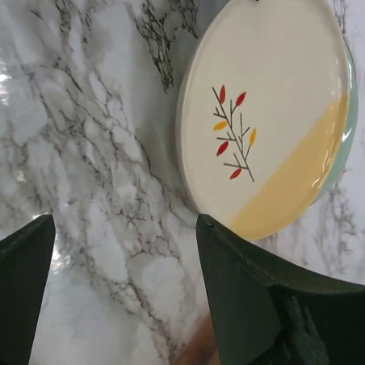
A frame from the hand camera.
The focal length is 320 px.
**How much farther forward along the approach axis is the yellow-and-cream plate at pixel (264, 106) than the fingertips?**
14 cm.

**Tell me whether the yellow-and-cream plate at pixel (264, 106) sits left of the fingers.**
No.

